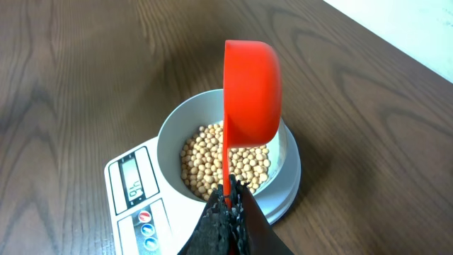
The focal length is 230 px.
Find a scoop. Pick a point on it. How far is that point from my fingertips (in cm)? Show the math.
Where the fingertips would meet: at (223, 210), depth ≈ 9.5 cm
Scoop: at (252, 83), depth ≈ 10.1 cm
Ahead = object depth - fingertip depth = 10.1 - 9.5 = 0.6 cm
Right of the fingertips ≈ 1.2 cm
Down from the fingertips ≈ -5.3 cm
Total distance = sqrt(ahead^2 + right^2 + down^2) = sqrt(0.6^2 + 1.2^2 + (-5.3)^2) = 5.5 cm
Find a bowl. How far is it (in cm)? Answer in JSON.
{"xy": [199, 112], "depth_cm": 25.1}
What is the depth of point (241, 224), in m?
0.068
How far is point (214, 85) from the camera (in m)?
0.364
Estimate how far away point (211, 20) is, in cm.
46.6
